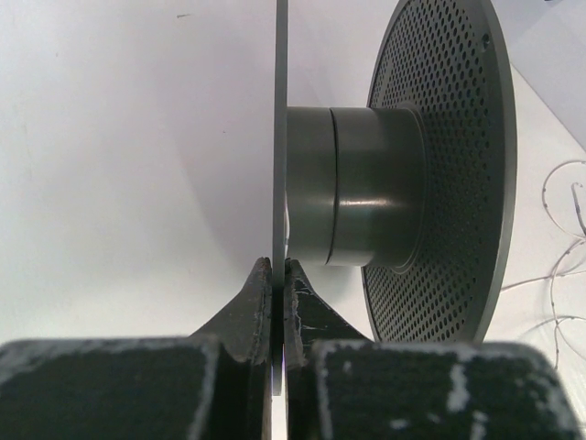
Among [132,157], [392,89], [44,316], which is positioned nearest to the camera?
[392,89]

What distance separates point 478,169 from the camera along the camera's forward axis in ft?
0.428

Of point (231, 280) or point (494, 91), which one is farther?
point (231, 280)

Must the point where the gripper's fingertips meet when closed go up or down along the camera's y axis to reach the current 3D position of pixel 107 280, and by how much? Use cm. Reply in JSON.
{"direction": "down", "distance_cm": 2.5}

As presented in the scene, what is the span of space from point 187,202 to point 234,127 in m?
0.071

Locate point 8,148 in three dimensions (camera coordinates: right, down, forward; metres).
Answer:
(-0.215, -0.054, 0.289)

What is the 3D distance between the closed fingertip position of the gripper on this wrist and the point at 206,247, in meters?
0.153

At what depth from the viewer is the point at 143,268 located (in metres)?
0.281

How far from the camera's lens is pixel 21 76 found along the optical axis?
304 mm

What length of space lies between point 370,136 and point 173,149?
0.603 feet

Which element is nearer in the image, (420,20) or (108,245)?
(420,20)

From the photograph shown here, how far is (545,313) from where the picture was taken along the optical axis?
30.9 cm

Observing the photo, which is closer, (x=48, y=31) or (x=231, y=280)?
(x=231, y=280)

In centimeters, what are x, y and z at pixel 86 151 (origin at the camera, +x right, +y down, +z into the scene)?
(-15.8, -5.2, 29.6)

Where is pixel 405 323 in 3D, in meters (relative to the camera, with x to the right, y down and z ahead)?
(0.052, 0.048, 0.184)

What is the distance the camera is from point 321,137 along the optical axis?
17.0cm

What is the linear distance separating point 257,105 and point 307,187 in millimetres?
179

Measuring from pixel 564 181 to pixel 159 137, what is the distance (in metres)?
0.339

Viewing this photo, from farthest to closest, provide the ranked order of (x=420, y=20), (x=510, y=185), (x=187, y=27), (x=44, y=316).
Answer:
(x=187, y=27), (x=44, y=316), (x=420, y=20), (x=510, y=185)

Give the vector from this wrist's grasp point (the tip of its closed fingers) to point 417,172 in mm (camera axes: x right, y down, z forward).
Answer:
(58, -38, 20)

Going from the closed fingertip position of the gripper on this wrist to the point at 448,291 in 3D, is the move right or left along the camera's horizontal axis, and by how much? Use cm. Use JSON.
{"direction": "right", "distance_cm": 6.2}

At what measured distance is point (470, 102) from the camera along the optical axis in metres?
0.136

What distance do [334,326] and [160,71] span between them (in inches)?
11.78

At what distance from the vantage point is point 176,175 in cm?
30.0

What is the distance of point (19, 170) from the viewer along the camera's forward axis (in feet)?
0.940

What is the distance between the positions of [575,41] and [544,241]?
6.24 inches

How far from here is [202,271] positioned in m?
0.286
